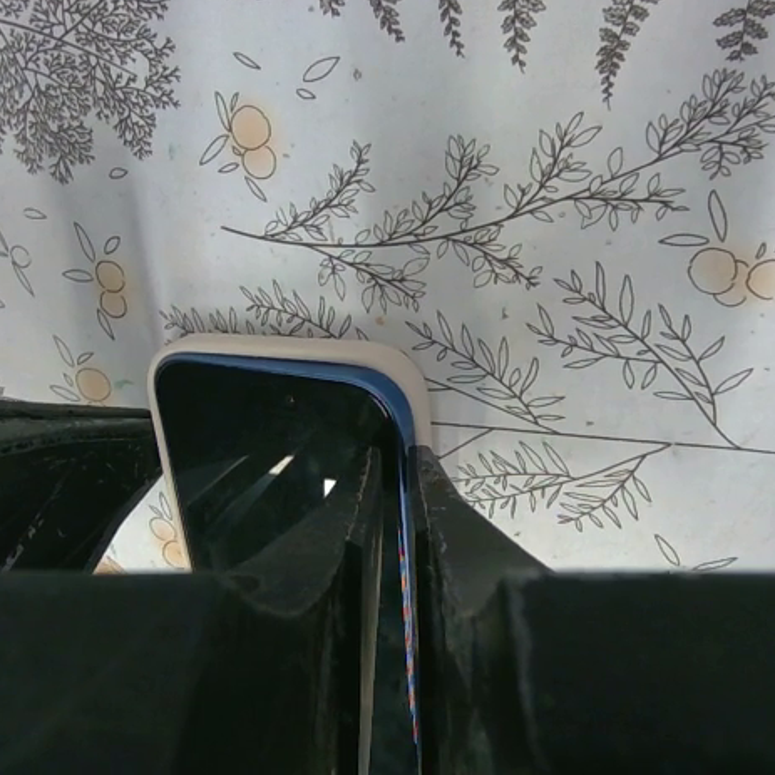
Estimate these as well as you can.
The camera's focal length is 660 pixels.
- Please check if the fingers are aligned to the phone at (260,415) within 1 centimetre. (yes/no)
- no
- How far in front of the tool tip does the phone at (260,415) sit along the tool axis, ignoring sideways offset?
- 0.016 metres
